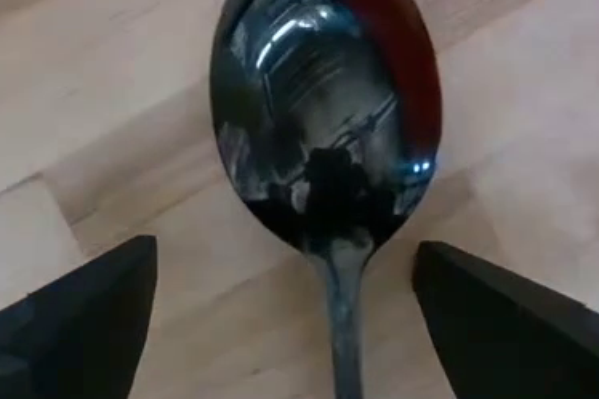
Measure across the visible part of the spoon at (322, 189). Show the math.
Actual size ≈ 3.5 cm
Edges: (234, 189), (426, 189)
Size in the image = 426 − 234 = 192 px
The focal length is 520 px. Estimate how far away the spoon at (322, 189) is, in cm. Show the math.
Depth = focal length × actual size / size in the image = 520 × 3.5 / 192 = 9.5 cm
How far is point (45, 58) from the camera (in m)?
0.12
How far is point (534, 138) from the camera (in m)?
0.11
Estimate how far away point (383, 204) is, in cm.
9.3
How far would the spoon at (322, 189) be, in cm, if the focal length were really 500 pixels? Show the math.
Depth = focal length × actual size / size in the image = 500 × 3.5 / 192 = 9.1 cm
